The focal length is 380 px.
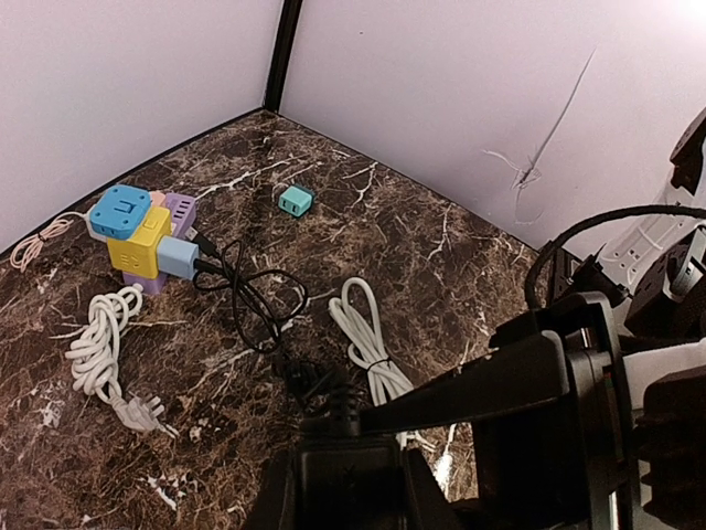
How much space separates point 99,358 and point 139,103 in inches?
16.92

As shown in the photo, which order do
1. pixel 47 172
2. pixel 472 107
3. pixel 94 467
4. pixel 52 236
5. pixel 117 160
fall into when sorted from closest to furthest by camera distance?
pixel 94 467 → pixel 52 236 → pixel 47 172 → pixel 117 160 → pixel 472 107

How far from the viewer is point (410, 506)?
6.9cm

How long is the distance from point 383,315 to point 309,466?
415 millimetres

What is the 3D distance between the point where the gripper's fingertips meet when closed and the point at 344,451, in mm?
14

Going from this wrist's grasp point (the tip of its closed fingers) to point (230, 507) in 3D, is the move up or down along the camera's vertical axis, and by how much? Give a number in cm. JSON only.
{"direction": "down", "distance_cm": 16.6}

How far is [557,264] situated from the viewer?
691 millimetres

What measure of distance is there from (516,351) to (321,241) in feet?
1.54

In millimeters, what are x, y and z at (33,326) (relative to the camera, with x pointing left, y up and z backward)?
(364, -70, -337)

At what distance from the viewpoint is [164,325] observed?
39.7cm

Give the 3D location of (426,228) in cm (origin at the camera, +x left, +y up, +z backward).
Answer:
(-14.4, 6.7, -64.8)

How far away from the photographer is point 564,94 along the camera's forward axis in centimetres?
56.9

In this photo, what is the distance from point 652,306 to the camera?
157 mm

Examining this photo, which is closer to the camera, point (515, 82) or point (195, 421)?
point (195, 421)

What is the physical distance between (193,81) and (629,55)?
2.613 ft

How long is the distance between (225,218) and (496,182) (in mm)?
547

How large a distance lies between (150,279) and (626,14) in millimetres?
839

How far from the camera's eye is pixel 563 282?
649 mm

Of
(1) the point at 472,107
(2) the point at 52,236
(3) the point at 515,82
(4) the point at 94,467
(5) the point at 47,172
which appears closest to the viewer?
(4) the point at 94,467

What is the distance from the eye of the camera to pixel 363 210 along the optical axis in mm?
636

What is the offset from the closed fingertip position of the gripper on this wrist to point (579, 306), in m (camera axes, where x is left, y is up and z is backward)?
(-0.075, 0.041, -0.014)

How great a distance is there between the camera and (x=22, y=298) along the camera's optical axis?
35.2 centimetres

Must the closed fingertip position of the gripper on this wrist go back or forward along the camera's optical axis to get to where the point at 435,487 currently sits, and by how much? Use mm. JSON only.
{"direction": "back", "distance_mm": 22}

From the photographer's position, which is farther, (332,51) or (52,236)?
(332,51)

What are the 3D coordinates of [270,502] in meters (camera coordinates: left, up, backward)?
(0.015, -0.048, -0.067)

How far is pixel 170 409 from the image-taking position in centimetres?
33.5

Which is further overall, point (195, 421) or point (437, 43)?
point (437, 43)
